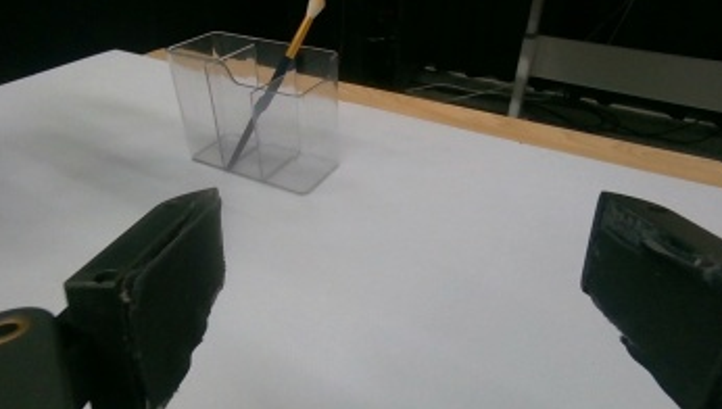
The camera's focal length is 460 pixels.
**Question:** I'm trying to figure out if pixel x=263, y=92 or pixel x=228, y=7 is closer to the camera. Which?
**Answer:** pixel x=263, y=92

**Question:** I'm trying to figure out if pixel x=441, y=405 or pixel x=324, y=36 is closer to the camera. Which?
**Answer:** pixel x=441, y=405

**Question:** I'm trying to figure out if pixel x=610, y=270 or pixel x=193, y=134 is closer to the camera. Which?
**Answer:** pixel x=610, y=270

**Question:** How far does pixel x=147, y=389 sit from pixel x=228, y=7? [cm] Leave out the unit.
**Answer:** 171.0

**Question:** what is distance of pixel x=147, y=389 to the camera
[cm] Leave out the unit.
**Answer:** 7.0

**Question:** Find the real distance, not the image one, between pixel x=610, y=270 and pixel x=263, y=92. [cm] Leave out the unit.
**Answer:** 28.5

